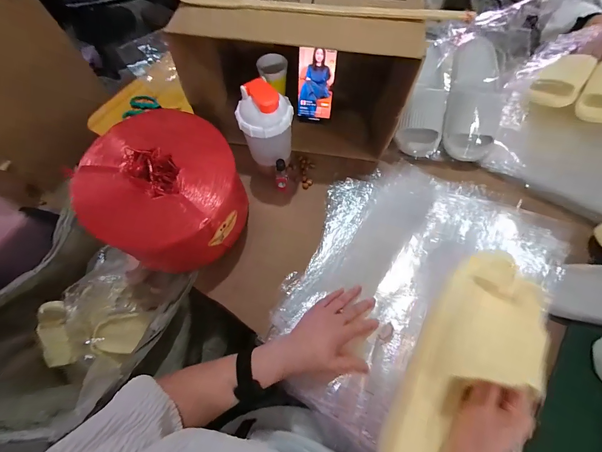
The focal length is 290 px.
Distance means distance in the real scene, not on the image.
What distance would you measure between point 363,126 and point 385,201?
19.3cm

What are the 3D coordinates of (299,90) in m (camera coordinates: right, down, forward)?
(-0.002, -0.286, 0.609)

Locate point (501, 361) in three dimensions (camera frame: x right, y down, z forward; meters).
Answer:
(0.211, 0.142, 0.301)

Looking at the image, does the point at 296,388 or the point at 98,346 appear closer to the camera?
the point at 296,388

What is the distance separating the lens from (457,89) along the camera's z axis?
614 mm

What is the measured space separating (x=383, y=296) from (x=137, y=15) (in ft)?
8.70

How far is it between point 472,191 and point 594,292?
262 mm

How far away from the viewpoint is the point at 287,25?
1.700 feet

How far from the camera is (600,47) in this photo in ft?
2.10

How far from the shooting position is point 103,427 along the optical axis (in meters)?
0.27

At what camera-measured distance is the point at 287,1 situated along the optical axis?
490 millimetres

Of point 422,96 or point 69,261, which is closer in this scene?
point 422,96

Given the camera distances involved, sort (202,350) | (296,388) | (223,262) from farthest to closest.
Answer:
(202,350), (223,262), (296,388)

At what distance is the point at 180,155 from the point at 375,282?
39.9 cm

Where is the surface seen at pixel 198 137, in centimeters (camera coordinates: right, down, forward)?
(-17.7, -15.3, 49.8)

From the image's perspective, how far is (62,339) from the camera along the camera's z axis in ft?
2.01

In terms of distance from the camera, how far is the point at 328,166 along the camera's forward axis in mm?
609

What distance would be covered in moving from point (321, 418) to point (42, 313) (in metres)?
0.62

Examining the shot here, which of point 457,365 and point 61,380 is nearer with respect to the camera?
point 457,365

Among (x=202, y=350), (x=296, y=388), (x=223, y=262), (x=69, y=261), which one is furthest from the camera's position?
(x=69, y=261)

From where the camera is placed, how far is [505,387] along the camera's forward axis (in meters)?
0.30

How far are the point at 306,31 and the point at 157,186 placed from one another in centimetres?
38.8

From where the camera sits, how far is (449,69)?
65.5 centimetres
